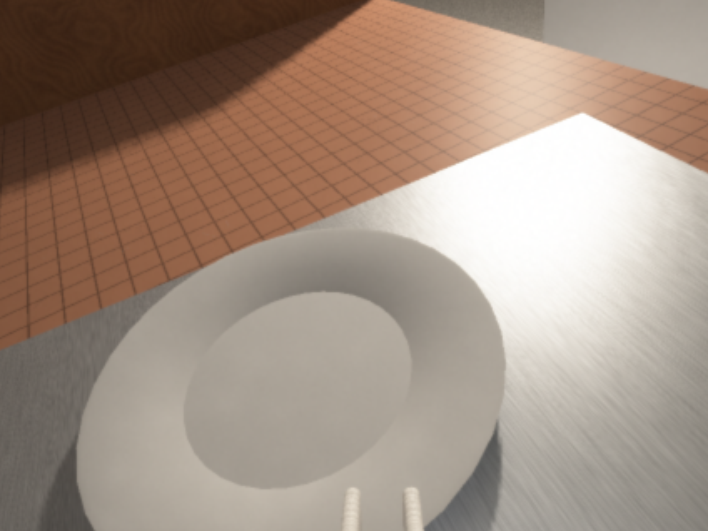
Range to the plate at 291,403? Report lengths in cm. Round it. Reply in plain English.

Roughly 23cm.

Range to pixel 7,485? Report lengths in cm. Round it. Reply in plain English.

Roughly 23cm.

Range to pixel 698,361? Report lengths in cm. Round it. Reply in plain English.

Roughly 20cm.

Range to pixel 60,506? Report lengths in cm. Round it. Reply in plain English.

Roughly 22cm.

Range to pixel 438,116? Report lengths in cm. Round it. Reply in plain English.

Roughly 41cm.

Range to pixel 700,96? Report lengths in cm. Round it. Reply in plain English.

Roughly 35cm.

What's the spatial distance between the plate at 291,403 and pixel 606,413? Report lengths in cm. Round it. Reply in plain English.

Close to 13cm.

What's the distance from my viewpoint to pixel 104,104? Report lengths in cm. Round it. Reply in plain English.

59cm.

